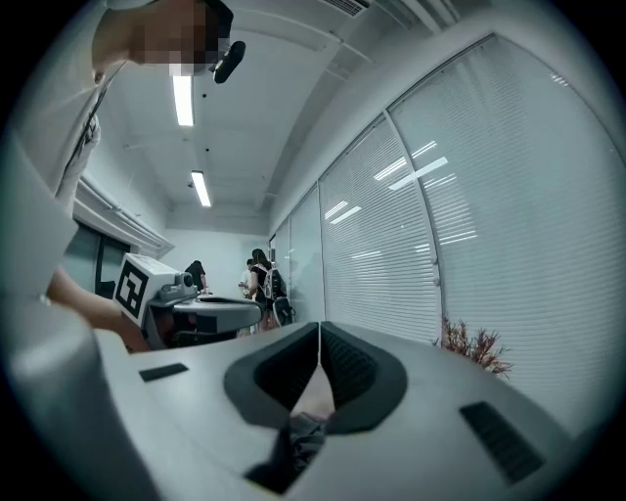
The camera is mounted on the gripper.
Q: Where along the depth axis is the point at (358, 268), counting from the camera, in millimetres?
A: The camera is 1111 mm from the point at (358, 268).
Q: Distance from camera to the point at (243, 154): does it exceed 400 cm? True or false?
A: false
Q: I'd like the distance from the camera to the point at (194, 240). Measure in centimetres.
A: About 332 cm.
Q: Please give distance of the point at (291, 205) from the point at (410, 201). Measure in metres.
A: ~2.07 m
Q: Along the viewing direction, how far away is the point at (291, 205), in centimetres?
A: I'd estimate 252 cm.
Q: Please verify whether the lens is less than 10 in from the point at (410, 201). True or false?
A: false
